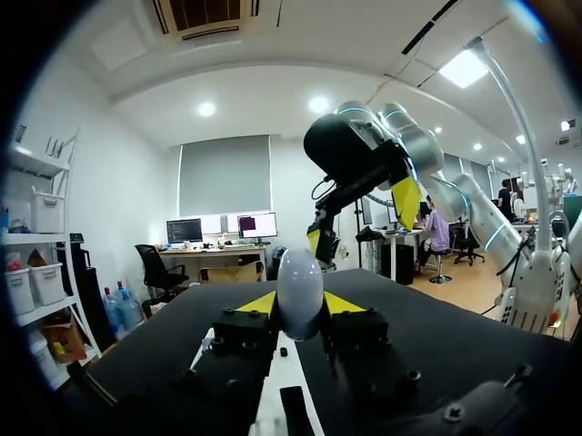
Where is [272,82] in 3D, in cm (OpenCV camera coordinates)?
(-28.5, -144.8, 158.8)

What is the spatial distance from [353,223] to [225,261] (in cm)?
201.1

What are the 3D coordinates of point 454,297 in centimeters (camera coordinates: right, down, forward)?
(157.0, 77.2, 136.1)

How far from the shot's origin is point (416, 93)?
1.606 m

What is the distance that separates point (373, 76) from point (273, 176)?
78.34 inches

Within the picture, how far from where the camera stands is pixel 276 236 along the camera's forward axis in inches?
110.36

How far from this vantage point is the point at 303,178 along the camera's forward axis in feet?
9.539

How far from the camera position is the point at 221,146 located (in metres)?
2.742

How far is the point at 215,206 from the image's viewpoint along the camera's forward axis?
2.695 metres

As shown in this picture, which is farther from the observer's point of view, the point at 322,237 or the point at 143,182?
the point at 143,182

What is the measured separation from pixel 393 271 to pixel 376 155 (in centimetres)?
243.3

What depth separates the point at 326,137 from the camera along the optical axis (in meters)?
0.204

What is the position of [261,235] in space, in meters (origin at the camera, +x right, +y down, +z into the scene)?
(-0.509, 0.186, 2.501)

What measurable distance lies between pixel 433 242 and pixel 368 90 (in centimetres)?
201.9

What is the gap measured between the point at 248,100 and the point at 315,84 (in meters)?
0.787

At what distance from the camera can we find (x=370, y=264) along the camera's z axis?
2.839 meters

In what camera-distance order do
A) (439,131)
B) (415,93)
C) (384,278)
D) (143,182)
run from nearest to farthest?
(384,278) < (415,93) < (143,182) < (439,131)

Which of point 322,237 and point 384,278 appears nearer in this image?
point 322,237

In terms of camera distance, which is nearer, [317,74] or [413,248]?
[317,74]

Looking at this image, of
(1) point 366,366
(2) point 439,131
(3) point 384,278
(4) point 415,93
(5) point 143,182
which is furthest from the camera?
(2) point 439,131

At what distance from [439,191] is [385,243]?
7.271ft

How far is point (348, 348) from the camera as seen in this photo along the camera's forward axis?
65 mm

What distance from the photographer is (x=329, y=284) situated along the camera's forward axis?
0.574 meters
